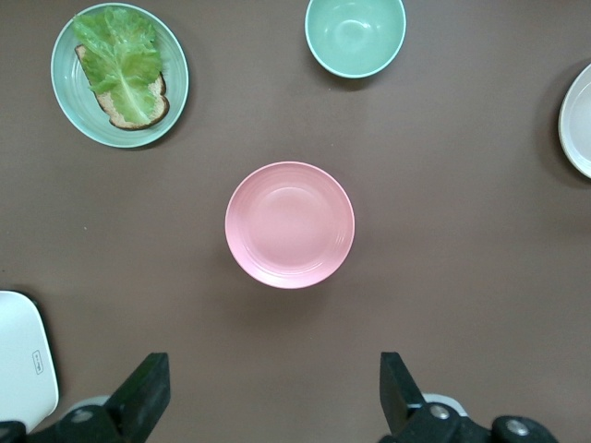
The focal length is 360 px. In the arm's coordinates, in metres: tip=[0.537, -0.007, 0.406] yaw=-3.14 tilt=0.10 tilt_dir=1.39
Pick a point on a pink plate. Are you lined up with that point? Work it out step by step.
Pink plate: at (290, 221)
Going straight down, the gripper lands at: (296, 215)
Gap right in the image: about -0.010 m
Gap up in the image: about -0.009 m
Image right, in the arm's axes = (cos(yaw), sin(yaw)) = (cos(-3.14), sin(-3.14)) = (-1.000, -0.002)
Image up, in the arm's axes = (-sin(yaw), cos(yaw)) = (0.002, -1.000)
Move = gap right * image right + gap up * image up = -0.010 * (-1.000, -0.002) + (-0.009) * (0.002, -1.000) = (0.010, 0.009) m
Goal = tip + move = (0.537, -0.007) + (0.010, 0.009) = (0.547, 0.002) m
Distance to move = sqrt(0.010^2 + 0.009^2) = 0.013 m
Lined up (within 0.02 m)? 0.013 < 0.02, so yes
